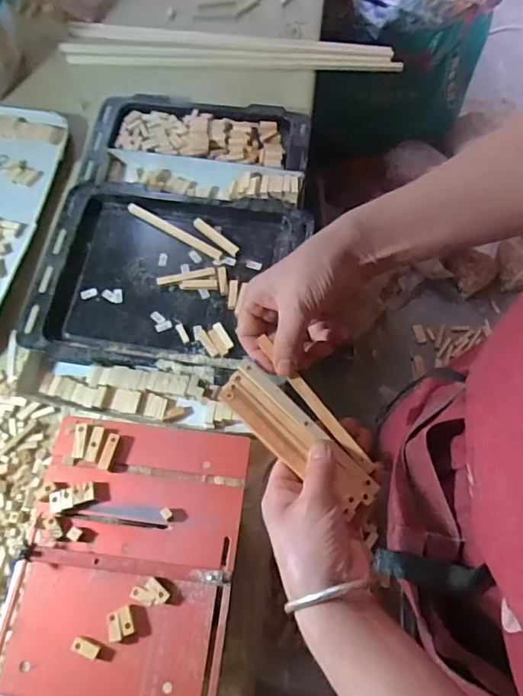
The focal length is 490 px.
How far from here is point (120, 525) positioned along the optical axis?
0.458 m

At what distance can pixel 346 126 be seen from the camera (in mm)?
1328

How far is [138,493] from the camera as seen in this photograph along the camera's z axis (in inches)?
18.56

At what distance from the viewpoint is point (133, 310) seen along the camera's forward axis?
64.8cm

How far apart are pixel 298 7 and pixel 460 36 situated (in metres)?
0.540

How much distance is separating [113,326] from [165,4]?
2.469 feet

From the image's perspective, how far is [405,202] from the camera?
14.78 inches

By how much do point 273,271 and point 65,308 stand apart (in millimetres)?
355

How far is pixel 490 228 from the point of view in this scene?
37.3 centimetres

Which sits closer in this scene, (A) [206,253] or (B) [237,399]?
(B) [237,399]

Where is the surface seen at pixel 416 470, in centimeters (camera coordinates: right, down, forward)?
(13.1, 10.4, 41.2)

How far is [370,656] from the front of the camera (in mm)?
287

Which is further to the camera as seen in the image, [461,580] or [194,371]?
[194,371]

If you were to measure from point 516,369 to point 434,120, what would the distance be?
1435mm

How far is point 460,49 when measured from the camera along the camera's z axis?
1270 mm

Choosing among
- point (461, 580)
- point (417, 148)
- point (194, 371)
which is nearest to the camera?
point (461, 580)

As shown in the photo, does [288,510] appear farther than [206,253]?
No

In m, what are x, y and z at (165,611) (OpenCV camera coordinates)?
(-0.085, 0.231, 0.427)

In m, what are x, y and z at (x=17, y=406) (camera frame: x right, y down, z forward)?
(-0.316, 0.076, 0.631)

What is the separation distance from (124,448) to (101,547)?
0.093 meters

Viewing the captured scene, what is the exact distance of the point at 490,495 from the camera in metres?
0.250

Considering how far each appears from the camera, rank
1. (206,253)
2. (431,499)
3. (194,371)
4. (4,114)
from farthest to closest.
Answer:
(4,114) → (206,253) → (194,371) → (431,499)

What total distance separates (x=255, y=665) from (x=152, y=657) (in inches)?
5.31
